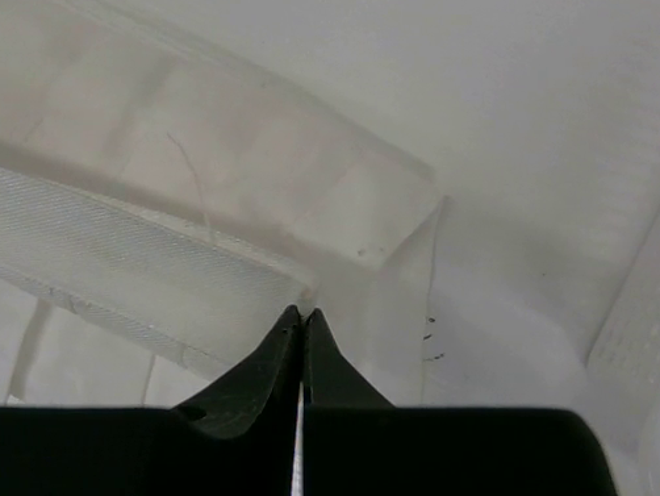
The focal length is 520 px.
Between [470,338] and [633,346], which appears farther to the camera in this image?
[470,338]

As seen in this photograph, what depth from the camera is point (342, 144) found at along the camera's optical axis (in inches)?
11.05

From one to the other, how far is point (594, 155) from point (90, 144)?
0.918 ft

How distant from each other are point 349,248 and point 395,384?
8.5 cm

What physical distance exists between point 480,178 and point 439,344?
0.318 ft

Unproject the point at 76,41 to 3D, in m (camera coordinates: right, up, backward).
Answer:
(-0.130, 0.106, -0.262)

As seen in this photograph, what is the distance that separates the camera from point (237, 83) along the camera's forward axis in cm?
27.3

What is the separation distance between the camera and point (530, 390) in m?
0.309

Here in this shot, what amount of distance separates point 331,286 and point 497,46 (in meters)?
0.161

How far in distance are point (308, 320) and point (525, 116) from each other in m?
0.218

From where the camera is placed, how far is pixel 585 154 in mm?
299

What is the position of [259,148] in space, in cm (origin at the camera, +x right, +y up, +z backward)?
(-3.9, 5.3, -27.7)

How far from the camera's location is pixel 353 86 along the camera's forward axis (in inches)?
11.03

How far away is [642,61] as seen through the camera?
0.299 m

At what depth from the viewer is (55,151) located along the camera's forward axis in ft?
0.876

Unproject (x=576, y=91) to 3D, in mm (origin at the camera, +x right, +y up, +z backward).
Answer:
(139, 88, -296)

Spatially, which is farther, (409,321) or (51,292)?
(409,321)

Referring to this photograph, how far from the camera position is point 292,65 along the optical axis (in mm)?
275

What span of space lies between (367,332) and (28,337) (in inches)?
7.14

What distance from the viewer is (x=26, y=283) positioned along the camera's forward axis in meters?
0.256
